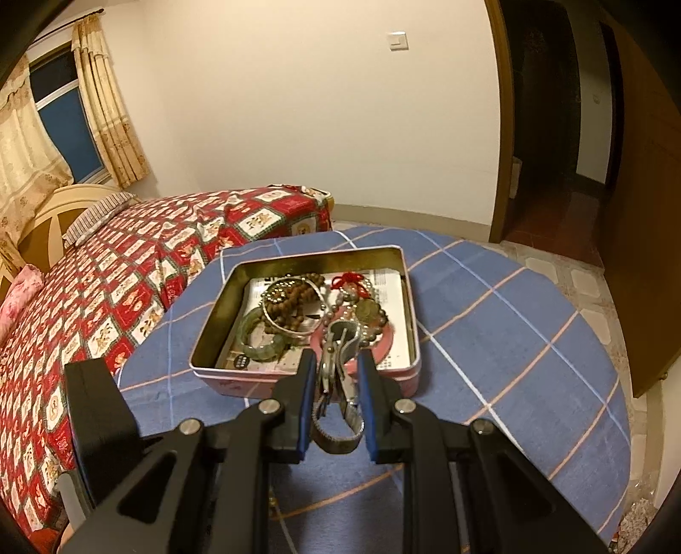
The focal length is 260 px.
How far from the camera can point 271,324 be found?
24.7cm

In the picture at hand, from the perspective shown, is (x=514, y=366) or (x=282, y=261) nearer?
(x=514, y=366)

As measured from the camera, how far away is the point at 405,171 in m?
1.225

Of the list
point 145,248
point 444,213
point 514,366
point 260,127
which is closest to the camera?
point 514,366

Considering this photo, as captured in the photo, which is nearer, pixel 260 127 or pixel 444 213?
pixel 444 213

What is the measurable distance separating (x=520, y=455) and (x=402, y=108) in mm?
1341

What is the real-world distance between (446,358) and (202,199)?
88.7 centimetres

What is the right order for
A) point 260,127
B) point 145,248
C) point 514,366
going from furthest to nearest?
1. point 260,127
2. point 145,248
3. point 514,366

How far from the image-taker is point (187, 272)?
1.342 feet

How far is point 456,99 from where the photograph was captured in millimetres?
833

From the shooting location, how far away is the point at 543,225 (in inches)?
50.45

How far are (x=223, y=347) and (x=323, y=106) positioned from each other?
1.376 m

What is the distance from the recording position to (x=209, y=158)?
177.2 cm

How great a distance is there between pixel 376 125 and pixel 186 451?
55.10 inches

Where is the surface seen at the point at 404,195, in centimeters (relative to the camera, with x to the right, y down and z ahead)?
(39.3, -52.6, 133.4)

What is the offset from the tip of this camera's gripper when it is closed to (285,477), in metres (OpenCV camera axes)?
(-0.038, 0.109, 0.034)

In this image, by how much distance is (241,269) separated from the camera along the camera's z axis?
30.8cm

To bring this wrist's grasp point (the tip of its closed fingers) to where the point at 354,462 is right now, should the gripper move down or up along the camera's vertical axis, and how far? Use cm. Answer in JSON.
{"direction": "down", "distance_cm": 9.2}

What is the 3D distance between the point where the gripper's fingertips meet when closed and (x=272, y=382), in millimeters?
87

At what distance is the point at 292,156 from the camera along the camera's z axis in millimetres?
1462

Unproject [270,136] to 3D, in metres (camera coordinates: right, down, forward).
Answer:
(-0.393, -0.981, 1.418)

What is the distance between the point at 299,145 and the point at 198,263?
50.21 inches

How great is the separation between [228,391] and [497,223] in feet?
4.702

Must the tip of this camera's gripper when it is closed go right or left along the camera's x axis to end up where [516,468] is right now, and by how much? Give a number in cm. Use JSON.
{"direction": "right", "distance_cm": 4.8}

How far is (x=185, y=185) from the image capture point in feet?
6.602

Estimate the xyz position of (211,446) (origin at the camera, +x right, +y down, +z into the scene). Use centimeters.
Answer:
(-3.6, 4.6, 6.1)
